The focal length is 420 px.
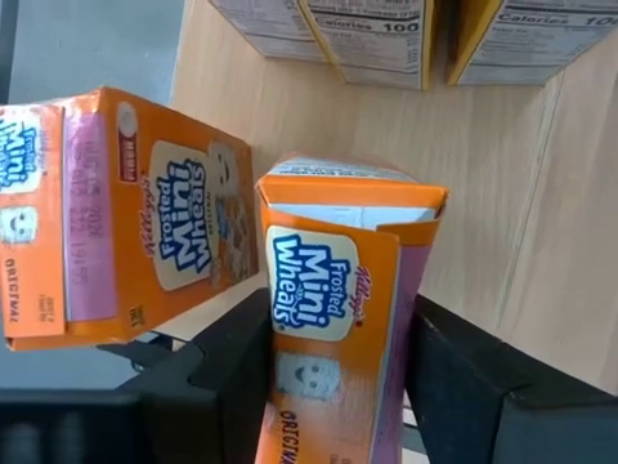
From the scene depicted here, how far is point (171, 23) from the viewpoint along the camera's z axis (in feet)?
4.363

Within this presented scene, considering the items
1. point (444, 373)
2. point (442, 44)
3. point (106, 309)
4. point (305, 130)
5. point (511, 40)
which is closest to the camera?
point (444, 373)

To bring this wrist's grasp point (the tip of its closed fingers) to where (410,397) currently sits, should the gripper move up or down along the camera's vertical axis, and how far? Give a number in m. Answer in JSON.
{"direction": "down", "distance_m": 0.017}

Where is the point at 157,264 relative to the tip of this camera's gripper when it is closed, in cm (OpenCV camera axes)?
(-5.6, -1.0, 2.2)

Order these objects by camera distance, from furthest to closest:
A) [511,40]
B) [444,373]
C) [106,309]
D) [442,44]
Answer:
[442,44], [511,40], [106,309], [444,373]

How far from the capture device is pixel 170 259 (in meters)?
0.140

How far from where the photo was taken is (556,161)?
12.86 inches

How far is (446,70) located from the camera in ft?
0.646

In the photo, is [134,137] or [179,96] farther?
[179,96]

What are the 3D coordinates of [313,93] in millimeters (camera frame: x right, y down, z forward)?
(2, -72, 216)

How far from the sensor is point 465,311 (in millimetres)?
208

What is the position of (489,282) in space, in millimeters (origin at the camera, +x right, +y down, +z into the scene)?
(88, 25, 204)

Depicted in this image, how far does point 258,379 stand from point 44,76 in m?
1.756

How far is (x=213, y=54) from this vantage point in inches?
8.95

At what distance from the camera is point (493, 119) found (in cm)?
19.8

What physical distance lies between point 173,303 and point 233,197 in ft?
0.234

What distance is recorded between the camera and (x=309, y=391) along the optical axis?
0.291ft

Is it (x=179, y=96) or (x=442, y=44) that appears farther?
(x=179, y=96)

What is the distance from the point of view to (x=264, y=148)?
0.225 meters

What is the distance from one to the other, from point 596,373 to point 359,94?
0.295 m

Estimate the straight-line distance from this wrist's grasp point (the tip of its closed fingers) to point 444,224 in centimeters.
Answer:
11.6

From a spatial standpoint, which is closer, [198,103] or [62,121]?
[62,121]

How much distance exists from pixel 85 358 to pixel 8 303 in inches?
63.78

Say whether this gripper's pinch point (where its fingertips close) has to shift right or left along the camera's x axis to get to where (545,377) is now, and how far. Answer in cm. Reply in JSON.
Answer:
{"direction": "right", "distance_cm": 2.7}

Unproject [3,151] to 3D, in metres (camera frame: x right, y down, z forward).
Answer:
(-0.086, -0.022, 0.114)

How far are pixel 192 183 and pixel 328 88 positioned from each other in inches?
3.79

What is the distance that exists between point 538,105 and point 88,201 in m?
0.192
